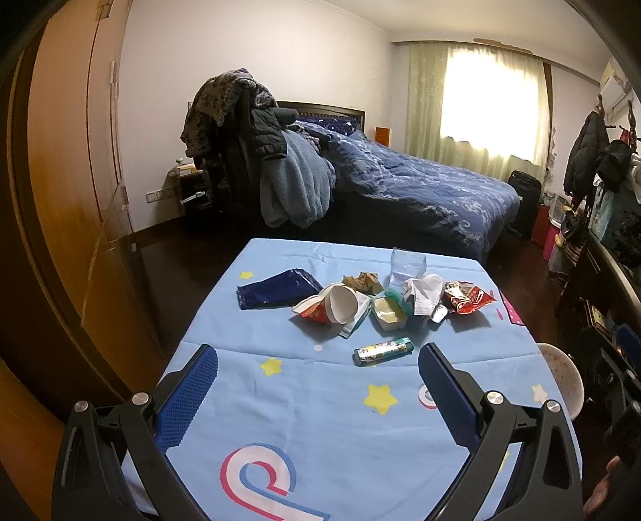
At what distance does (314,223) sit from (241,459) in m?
0.91

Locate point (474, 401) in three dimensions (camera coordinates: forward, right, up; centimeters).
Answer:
(6.2, 5.3, -4.2)

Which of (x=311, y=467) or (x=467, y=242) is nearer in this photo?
(x=311, y=467)

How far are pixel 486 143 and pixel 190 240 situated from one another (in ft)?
11.46

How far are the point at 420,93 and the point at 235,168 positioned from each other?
330.7 centimetres

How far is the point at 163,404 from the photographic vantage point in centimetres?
6.3

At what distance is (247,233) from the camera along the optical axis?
3.327 ft

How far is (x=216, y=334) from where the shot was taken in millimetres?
315

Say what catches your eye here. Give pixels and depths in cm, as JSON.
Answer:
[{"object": "small open box", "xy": [388, 319], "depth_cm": 33.1}, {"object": "colourful candy wrapper", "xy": [383, 352], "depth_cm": 28.9}, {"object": "dark blue wrapper", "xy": [277, 293], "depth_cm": 37.7}, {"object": "red snack bag", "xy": [465, 301], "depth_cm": 34.6}, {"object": "bed", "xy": [421, 188], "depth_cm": 84.7}, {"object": "light-blue tablecloth", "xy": [305, 405], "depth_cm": 23.7}]

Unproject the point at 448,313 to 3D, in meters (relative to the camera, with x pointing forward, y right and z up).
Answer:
(0.365, 0.220, -0.063)

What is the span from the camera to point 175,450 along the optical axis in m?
0.17

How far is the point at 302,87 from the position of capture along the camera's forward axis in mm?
2053

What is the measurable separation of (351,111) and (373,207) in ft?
8.08

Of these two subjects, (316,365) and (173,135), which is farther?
(173,135)

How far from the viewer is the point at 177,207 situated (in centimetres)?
186.2

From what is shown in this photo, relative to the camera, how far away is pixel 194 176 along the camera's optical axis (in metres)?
1.51

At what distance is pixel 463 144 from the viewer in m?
2.50

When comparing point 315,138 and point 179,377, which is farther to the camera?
point 315,138
